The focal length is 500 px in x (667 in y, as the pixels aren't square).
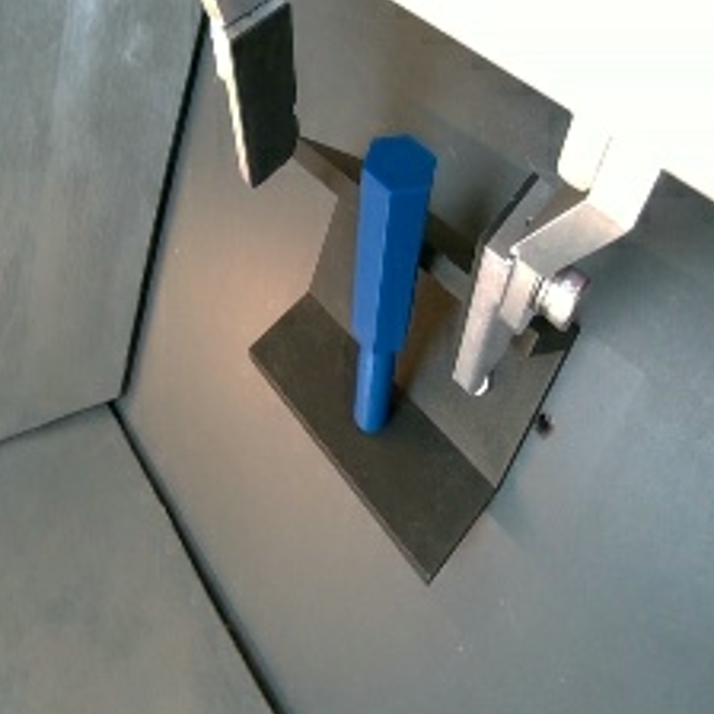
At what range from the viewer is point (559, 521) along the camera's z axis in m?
0.197

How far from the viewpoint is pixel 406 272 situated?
0.158 meters

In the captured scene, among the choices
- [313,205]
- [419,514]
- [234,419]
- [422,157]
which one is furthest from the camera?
[234,419]

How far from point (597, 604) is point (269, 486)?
179 millimetres

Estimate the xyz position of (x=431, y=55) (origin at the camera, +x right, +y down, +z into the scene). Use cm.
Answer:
(3.3, -10.0, 21.9)

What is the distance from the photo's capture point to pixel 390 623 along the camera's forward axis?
0.248 metres

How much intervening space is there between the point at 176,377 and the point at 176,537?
8.5 cm

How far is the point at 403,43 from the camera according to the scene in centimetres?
22.8

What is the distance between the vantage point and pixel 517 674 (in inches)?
8.25

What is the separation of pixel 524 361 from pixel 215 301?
204 mm

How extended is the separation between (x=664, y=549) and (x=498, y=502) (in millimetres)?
59

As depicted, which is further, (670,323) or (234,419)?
(234,419)

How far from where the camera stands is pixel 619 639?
0.609 ft

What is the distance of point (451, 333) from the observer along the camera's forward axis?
0.213 meters

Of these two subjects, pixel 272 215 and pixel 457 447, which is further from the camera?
pixel 272 215

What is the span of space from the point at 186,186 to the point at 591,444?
27.4 cm

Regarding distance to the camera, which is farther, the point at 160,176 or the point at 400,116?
the point at 160,176

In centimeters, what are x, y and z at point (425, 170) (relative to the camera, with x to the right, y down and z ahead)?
(2.0, -4.0, 14.3)

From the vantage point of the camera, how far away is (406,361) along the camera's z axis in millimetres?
227

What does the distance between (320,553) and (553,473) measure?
0.132 m

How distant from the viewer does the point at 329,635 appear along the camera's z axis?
0.273 meters

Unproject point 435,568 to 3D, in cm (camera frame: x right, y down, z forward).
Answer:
(2.9, 6.0, 19.0)

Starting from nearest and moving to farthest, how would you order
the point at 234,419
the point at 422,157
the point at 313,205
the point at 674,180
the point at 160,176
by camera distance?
the point at 422,157 < the point at 674,180 < the point at 313,205 < the point at 234,419 < the point at 160,176
